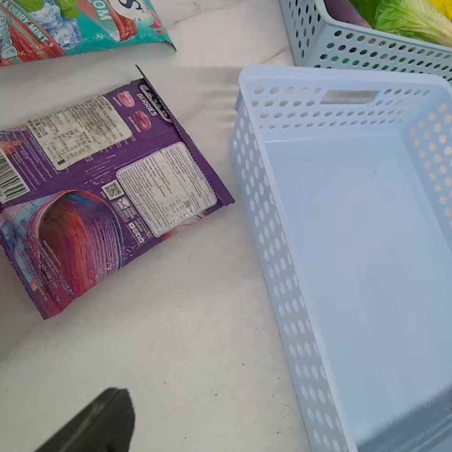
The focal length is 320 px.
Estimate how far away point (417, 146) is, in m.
0.381
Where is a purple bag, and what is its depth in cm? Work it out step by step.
Position in the image: (84, 185)
Opposite edges: (47, 115), (137, 256)
Size in the image = √((137 - 47)² + (256 - 115)²) = 167 px
Real size ≈ 12.0 cm
Depth = focal length × real size / size in the image = 320 × 12.0 / 167 = 23.0 cm
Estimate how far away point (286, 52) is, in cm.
39.8
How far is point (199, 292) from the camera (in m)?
0.260
